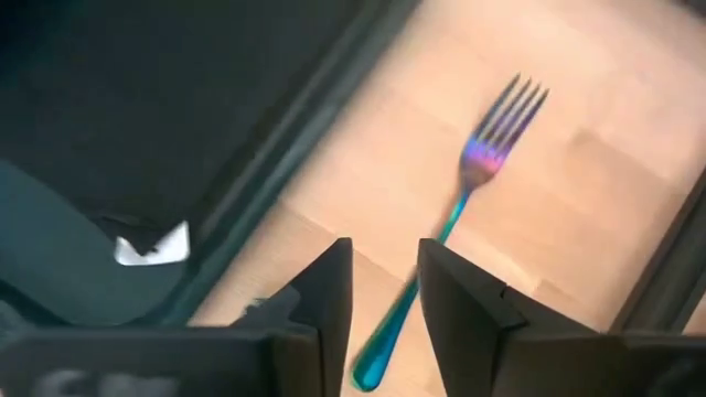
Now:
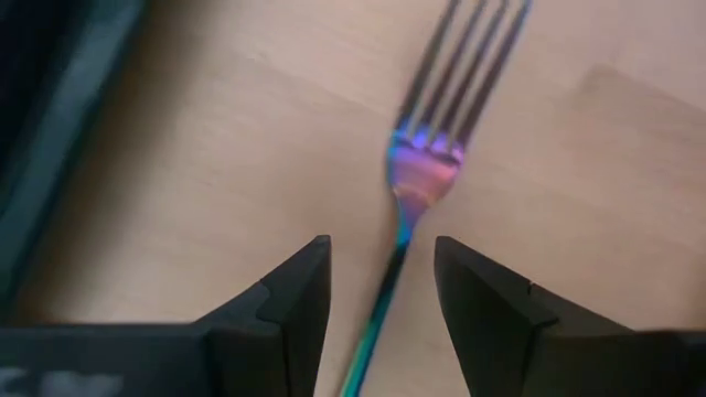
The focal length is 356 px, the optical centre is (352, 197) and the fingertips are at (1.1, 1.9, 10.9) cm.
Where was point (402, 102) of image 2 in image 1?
[475, 127]
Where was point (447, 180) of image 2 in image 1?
[492, 171]
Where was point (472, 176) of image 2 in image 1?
[505, 181]
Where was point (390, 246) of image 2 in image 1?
[455, 202]
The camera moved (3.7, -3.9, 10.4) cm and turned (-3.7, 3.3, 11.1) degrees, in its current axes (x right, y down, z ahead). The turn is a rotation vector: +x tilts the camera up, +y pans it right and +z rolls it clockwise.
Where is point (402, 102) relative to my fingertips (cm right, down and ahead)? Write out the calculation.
In image 1: (475, 127)
Lens distortion: small
With the camera's turn undone = (475, 127) rotated by (3.7, -3.3, -11.1) degrees = (437, 84)
Shift in x = 437 - 402 = 35 px
Pixels from centre = 437 - 352 = 85 px
Depth = (focal length * move right - pixels from centre * move ahead) / shift = (356 * 3.7 - 85 * 10.4) / 35 = (1317.2 - 884) / 35 = 433.2 / 35 = 12.4 cm
Right of the camera = (x - centre x) * depth / focal length = (402 - 352) * 12.4 / 356 = 1.7 cm
Down from the camera = (y - centre y) * depth / focal length = (102 - 197) * 12.4 / 356 = -3.3 cm
Offset = (right, down, depth) - fingertips = (1.7, -3.3, 12.4) - (1.1, 1.9, 10.9) = (0.6, -5.2, 1.5) cm
Would the fingertips close on that exact spot? no
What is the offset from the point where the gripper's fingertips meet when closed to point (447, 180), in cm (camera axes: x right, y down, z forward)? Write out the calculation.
In image 1: (492, 171)
Lens distortion: small
With the camera's turn undone = (492, 171) rotated by (3.7, -3.3, -11.1) degrees = (460, 124)
Shift in y = 124 - 180 = -56 px
Pixels from centre = 124 - 197 = -73 px
Depth = (focal length * move down - pixels from centre * move ahead) / shift = (356 * (-3.9) - (-73) * 10.4) / (-56) = (-1388.4 - (-759.2)) / (-56) = -629.2 / (-56) = 11.2 cm
Right of the camera = (x - centre x) * depth / focal length = (447 - 352) * 11.2 / 356 = 3.0 cm
Down from the camera = (y - centre y) * depth / focal length = (180 - 197) * 11.2 / 356 = -0.5 cm
Offset = (right, down, depth) - fingertips = (3.0, -0.5, 11.2) - (1.1, 1.9, 10.9) = (1.9, -2.4, 0.3) cm
Would the fingertips close on that exact spot? no
